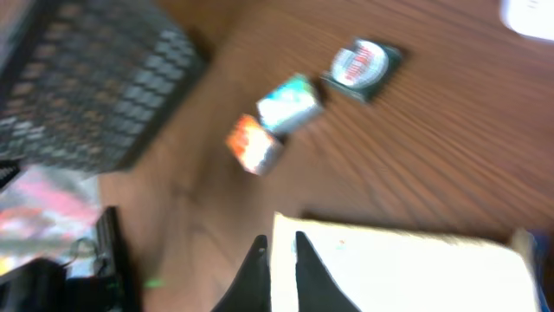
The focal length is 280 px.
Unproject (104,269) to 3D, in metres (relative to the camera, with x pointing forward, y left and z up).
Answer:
(0.530, 0.324, -0.217)

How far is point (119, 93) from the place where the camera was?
49.7 centimetres

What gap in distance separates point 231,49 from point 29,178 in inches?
30.11

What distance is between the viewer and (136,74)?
0.488 m

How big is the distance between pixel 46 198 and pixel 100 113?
1.928ft

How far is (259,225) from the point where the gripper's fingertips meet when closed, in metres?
0.271

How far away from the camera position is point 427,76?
28.6 centimetres

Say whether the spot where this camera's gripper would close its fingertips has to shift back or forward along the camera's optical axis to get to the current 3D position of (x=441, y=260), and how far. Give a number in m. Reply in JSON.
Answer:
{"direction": "forward", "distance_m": 0.113}

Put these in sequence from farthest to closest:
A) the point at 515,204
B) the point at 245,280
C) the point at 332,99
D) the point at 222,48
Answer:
1. the point at 222,48
2. the point at 332,99
3. the point at 515,204
4. the point at 245,280

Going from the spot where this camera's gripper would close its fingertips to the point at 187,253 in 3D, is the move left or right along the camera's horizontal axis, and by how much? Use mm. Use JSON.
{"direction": "left", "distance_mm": 133}

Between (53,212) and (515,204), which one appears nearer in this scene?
(515,204)

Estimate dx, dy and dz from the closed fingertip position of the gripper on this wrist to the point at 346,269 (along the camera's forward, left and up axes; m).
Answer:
(0.150, -0.063, -0.066)

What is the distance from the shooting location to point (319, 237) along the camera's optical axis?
0.889 ft

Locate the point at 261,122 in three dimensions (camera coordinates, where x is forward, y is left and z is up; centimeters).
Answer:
(41.6, 1.9, 4.7)

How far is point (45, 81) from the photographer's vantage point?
0.429m

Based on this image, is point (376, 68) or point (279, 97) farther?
point (279, 97)

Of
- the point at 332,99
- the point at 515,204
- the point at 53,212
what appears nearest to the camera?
the point at 515,204

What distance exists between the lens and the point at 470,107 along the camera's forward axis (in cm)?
25.2

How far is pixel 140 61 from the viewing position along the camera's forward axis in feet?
1.568

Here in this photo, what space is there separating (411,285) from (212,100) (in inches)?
16.77

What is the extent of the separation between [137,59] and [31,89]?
0.160m

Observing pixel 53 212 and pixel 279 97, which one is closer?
pixel 279 97

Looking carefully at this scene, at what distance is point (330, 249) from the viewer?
25.8 centimetres

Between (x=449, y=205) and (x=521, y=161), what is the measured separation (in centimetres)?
6.2

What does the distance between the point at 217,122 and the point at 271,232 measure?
8.98 inches

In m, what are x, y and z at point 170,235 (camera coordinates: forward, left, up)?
(0.470, 0.174, -0.135)

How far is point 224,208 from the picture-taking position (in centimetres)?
40.9
